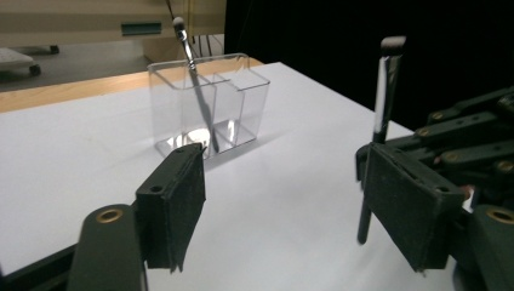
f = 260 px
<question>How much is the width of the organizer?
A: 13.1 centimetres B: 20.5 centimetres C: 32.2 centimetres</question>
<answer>A</answer>
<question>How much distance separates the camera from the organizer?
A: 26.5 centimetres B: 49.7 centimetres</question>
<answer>A</answer>
